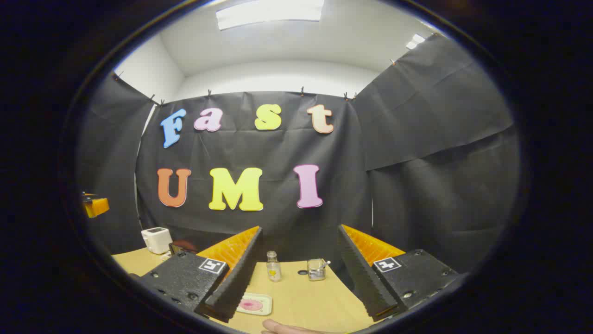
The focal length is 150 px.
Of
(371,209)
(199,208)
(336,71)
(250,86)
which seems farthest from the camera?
(336,71)

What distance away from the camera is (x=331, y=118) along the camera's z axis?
1.060 metres

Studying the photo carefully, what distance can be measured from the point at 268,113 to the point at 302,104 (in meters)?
0.287

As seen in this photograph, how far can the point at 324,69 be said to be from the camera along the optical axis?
135.2 centimetres

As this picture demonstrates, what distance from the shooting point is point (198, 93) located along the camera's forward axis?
3.128ft

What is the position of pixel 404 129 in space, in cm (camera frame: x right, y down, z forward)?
(59.2, -25.9, 64.1)

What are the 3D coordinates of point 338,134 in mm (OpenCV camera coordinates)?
(295, -287, 1004)

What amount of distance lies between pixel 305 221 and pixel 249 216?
34.7cm

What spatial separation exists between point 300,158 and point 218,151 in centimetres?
55.1

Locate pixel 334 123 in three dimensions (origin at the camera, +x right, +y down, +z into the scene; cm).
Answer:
(28.1, -40.3, 104.8)

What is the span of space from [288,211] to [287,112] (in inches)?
31.08

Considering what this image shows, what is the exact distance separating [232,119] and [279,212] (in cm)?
79.3

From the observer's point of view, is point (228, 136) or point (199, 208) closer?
point (199, 208)

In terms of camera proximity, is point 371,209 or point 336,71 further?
point 336,71

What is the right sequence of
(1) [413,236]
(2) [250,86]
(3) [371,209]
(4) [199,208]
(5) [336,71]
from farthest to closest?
(5) [336,71] → (2) [250,86] → (3) [371,209] → (4) [199,208] → (1) [413,236]

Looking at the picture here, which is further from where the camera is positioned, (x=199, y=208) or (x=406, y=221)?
(x=199, y=208)

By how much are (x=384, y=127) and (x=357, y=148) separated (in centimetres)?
27.6

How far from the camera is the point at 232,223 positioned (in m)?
0.801

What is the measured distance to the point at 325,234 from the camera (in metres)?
0.884

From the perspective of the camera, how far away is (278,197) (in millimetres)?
888

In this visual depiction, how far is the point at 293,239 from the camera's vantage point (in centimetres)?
85.0

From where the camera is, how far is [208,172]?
33.01 inches

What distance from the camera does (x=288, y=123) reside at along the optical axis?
1011mm
